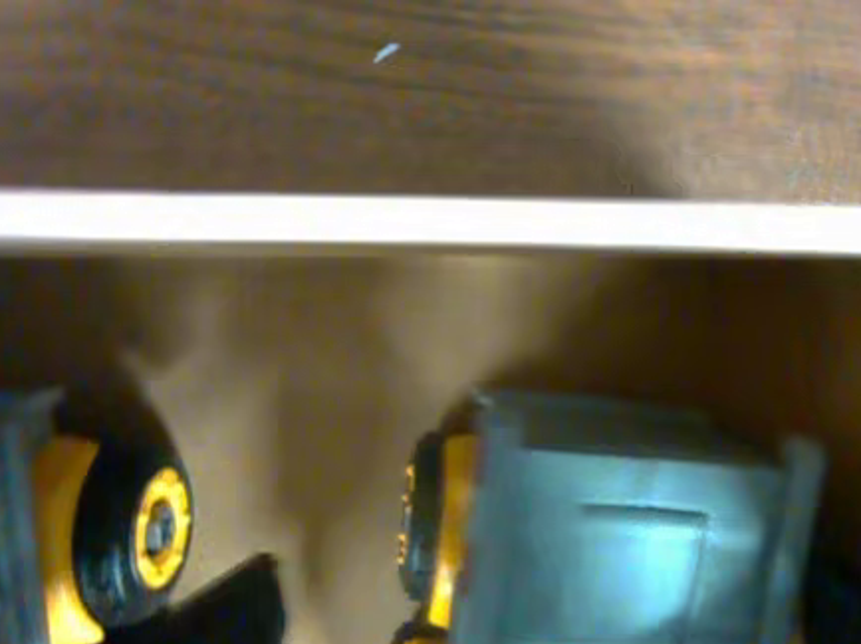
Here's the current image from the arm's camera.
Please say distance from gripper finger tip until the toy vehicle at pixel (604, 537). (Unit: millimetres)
about 22 mm

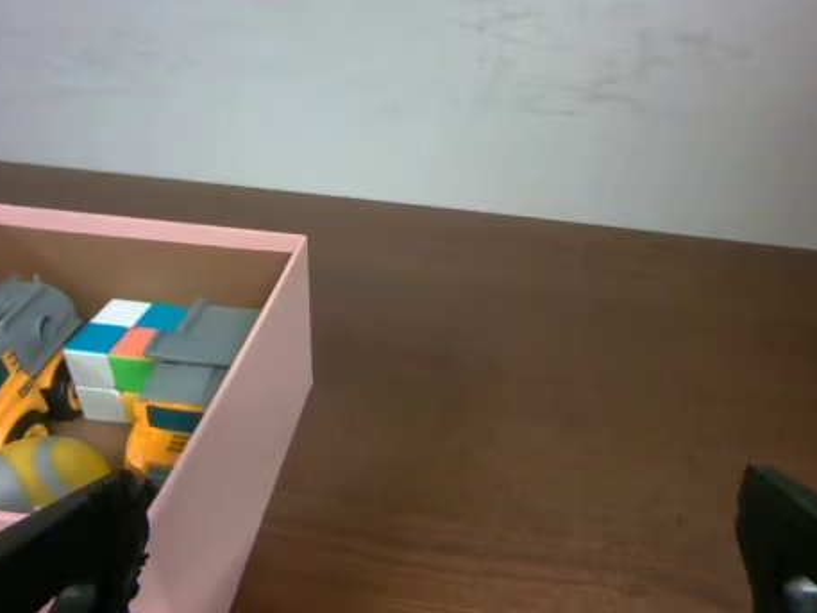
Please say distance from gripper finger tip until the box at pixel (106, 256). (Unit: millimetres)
about 303 mm

